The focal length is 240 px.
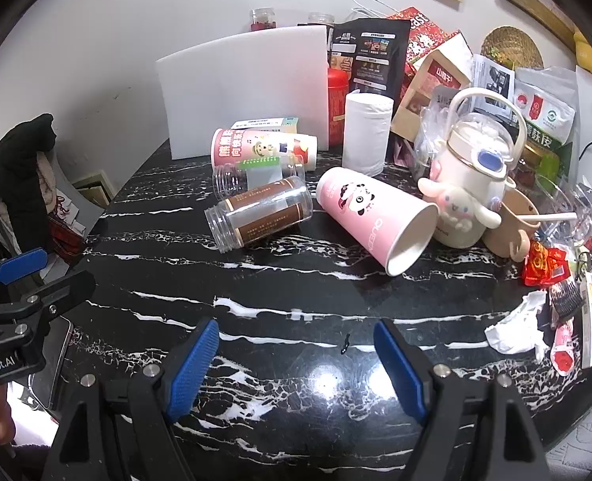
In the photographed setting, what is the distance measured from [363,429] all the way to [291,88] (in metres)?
0.485

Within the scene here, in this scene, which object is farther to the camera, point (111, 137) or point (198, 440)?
point (111, 137)

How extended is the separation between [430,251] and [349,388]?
0.195 metres

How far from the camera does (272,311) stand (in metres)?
0.238

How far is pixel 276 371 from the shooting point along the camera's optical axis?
196 mm

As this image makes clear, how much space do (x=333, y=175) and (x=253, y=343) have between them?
0.210m

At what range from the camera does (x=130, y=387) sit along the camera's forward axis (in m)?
0.057

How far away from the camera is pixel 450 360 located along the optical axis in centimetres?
18.4

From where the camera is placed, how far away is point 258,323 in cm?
23.0

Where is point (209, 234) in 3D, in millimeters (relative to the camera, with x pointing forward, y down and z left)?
(319, -9, 118)

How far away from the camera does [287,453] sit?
0.470 ft

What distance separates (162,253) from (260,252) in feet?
0.473

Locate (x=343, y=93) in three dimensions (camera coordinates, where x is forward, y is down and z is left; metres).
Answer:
(0.384, -0.273, -0.086)

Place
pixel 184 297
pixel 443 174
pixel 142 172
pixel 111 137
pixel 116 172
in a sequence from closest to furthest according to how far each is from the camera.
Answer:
pixel 443 174 → pixel 184 297 → pixel 142 172 → pixel 111 137 → pixel 116 172

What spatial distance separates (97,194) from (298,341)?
3.720 feet

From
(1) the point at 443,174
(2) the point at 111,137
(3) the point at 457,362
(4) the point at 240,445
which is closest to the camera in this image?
(4) the point at 240,445

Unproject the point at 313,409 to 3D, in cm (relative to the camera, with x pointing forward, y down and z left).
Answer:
(17.0, 14.4, -1.5)

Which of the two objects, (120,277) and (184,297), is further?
(120,277)

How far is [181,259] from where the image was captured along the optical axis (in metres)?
0.291

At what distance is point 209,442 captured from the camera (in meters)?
0.148

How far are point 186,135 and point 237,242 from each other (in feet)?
1.135

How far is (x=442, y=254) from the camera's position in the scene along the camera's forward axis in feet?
0.893
